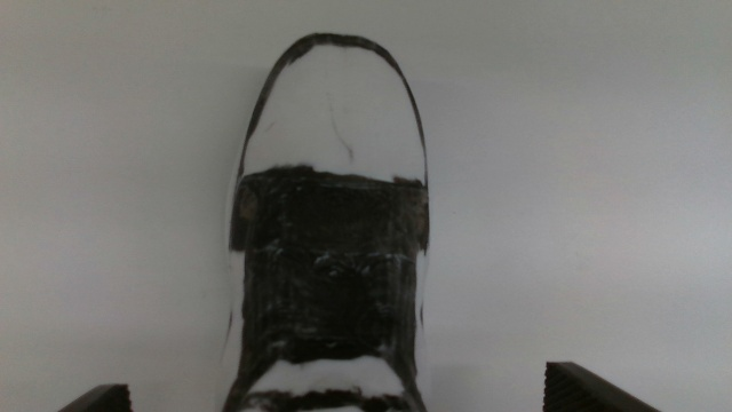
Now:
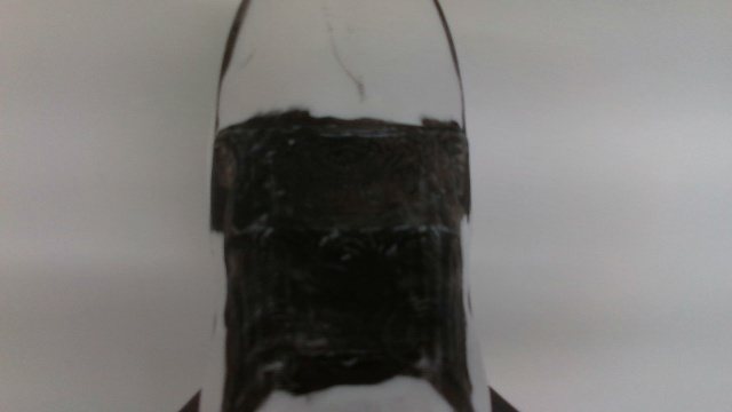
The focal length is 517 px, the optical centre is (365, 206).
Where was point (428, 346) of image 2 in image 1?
on the gripper
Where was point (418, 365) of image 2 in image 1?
on the gripper
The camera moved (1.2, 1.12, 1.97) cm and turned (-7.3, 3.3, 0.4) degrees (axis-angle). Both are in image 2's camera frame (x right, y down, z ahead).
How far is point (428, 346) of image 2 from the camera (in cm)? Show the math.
Same point in image 1: it moves with the camera, so can't triangulate
Estimated depth ≈ 7.8 cm
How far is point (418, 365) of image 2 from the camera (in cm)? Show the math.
Same point in image 1: it moves with the camera, so can't triangulate
Estimated depth ≈ 7.7 cm
